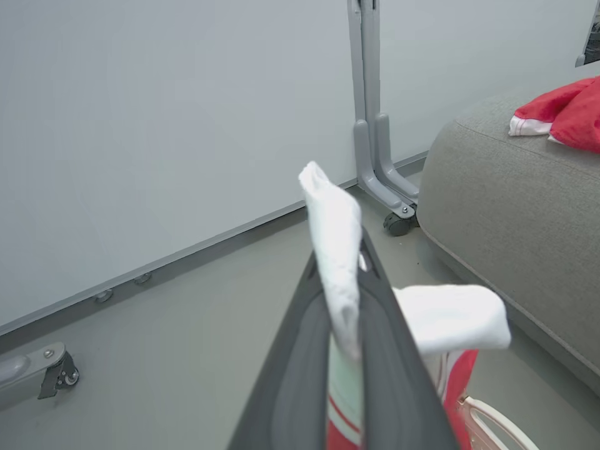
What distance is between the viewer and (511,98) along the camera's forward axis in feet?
1.40

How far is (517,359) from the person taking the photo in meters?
0.47

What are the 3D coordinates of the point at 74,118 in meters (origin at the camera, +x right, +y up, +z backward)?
(-0.351, 0.167, -0.503)

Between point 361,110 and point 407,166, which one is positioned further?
point 407,166

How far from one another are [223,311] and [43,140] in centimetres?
42.2

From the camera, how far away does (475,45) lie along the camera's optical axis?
2.483 ft

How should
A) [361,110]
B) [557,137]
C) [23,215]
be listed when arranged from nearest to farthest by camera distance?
[557,137] < [23,215] < [361,110]

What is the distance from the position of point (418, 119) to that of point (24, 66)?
805 mm

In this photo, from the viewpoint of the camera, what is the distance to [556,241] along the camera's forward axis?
32.5cm

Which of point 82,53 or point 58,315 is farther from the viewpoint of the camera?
point 58,315

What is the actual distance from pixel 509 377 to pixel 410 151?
0.61m

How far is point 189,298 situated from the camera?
0.70 meters

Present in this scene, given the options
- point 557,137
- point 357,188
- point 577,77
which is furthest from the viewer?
point 357,188

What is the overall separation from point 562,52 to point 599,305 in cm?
109.5

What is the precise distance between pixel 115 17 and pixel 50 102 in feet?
0.53

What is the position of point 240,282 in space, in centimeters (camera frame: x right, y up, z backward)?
(-12.9, -12.8, -71.0)

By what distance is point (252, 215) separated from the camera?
0.74m

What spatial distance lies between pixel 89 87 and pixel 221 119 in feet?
0.67

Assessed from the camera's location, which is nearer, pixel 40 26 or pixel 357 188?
pixel 40 26

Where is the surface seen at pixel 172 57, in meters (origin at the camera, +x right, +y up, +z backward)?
(-0.208, 0.276, -0.515)

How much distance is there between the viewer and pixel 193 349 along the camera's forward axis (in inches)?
23.87

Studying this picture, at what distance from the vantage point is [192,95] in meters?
0.56

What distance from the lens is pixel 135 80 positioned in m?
0.51
